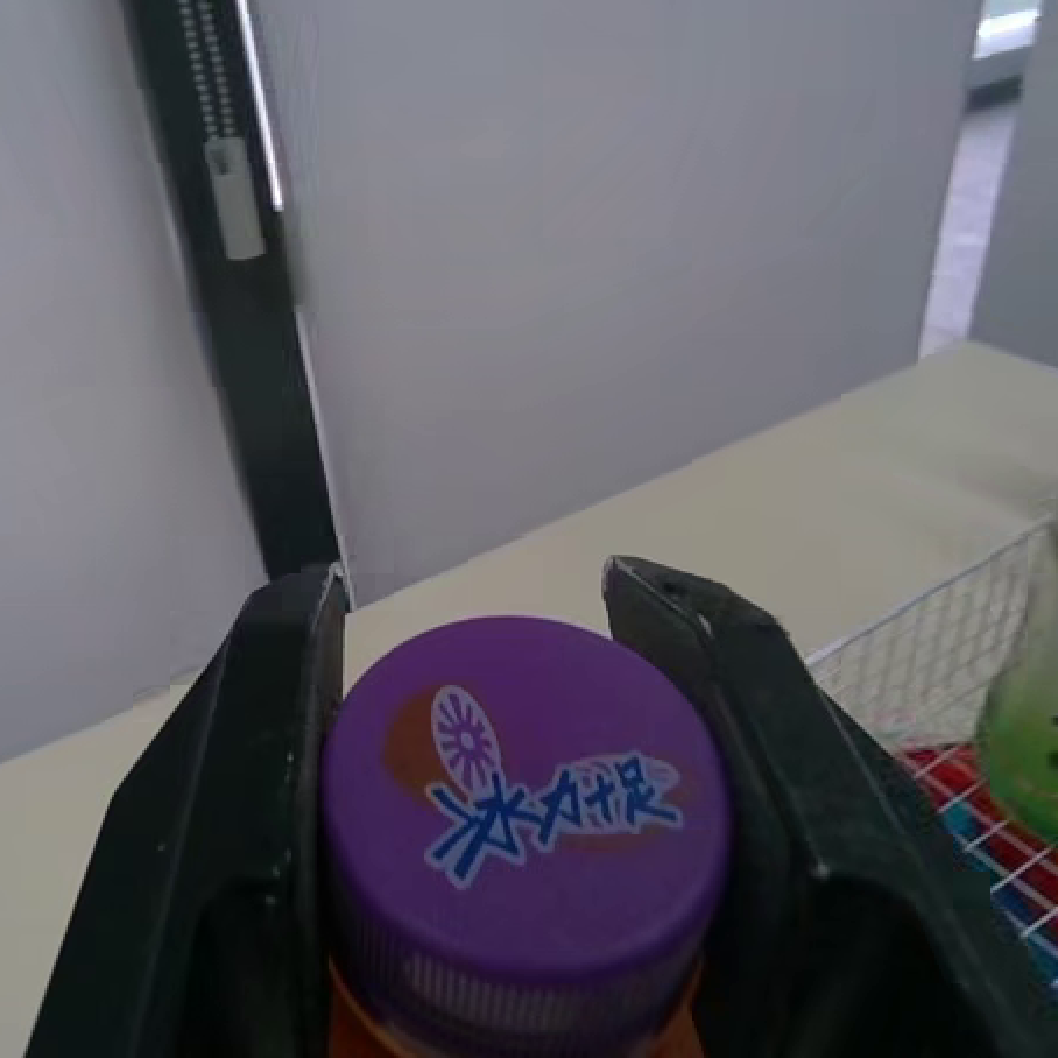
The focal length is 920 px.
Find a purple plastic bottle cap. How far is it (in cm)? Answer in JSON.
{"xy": [525, 812], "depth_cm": 6.5}
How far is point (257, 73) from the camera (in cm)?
58.5
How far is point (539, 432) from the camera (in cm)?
84.3
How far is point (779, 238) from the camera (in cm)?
87.5
